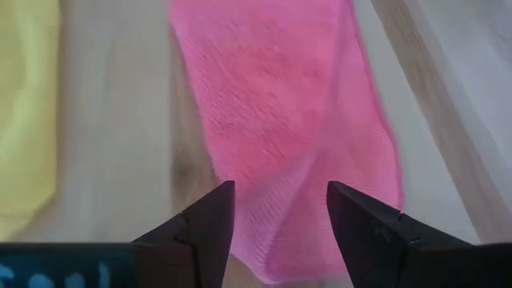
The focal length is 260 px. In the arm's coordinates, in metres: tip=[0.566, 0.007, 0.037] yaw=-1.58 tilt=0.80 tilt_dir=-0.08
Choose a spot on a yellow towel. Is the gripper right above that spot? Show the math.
Yellow towel: pixel (29, 16)
Spot straight below the gripper: (271, 207)
Offset right in the image ~ -0.171 m
Offset up in the image ~ 0.130 m
Image right, in the arm's axes = (cos(yaw), sin(yaw)) = (cos(-1.58), sin(-1.58)) = (-0.009, -1.000)
Image up, in the arm's axes = (-sin(yaw), cos(yaw)) = (1.000, -0.009)
Move = offset right * image right + offset up * image up = -0.171 * (-0.009, -1.000) + 0.130 * (1.000, -0.009) = (0.132, 0.170) m
Goal = tip + move = (0.566, 0.007) + (0.132, 0.170) = (0.698, 0.177) m
Distance to move = sqrt(0.132**2 + 0.170**2) = 0.215 m
Lined up (within 0.02 m)? 0.215 >= 0.02, so no
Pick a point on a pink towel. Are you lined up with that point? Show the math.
Pink towel: pixel (298, 134)
Spot straight below the gripper: (271, 207)
Offset right in the image ~ 0.017 m
Offset up in the image ~ 0.044 m
Image right, in the arm's axes = (cos(yaw), sin(yaw)) = (cos(-1.58), sin(-1.58)) = (-0.009, -1.000)
Image up, in the arm's axes = (-sin(yaw), cos(yaw)) = (1.000, -0.009)
Move = offset right * image right + offset up * image up = 0.017 * (-0.009, -1.000) + 0.044 * (1.000, -0.009) = (0.044, -0.017) m
Goal = tip + move = (0.566, 0.007) + (0.044, -0.017) = (0.610, -0.010) m
Distance to move = sqrt(0.044**2 + (-0.017)**2) = 0.047 m
Lined up (within 0.02 m)? 0.047 >= 0.02, so no
